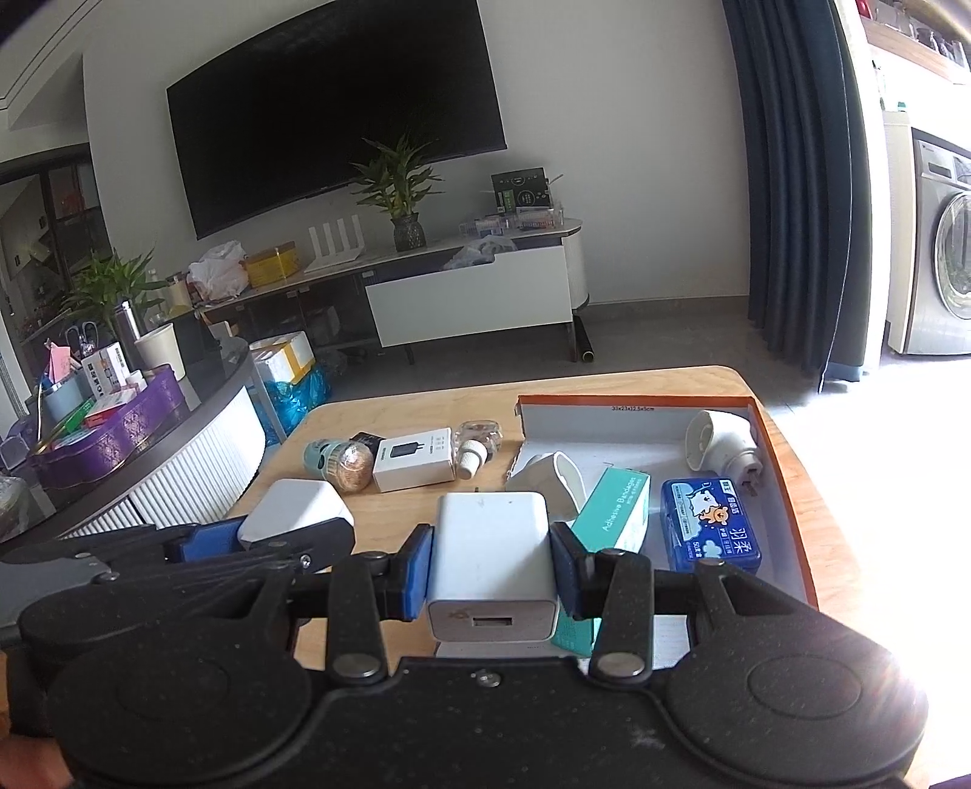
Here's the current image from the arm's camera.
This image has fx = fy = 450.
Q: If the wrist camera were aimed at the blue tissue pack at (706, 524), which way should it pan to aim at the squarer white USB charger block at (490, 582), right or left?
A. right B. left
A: B
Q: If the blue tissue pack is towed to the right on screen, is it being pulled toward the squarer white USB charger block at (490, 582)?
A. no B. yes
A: A
